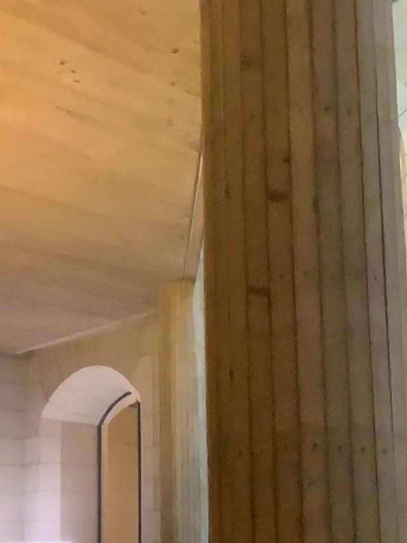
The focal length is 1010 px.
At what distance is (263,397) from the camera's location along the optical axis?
2.43 m

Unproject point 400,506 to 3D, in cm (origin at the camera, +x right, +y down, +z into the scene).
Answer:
(48, 57, 239)

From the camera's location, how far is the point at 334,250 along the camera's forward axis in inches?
97.6

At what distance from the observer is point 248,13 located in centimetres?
275

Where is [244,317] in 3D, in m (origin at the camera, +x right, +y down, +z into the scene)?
(0.10, 0.11, 2.52)

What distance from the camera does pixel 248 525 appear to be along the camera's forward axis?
7.75 ft

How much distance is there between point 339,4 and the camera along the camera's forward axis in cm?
268

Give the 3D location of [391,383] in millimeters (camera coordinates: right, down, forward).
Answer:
(462, 274, 2454)

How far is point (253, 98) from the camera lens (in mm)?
2660

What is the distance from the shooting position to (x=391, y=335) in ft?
8.17

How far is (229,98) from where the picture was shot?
9.03ft

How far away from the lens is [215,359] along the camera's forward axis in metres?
2.54
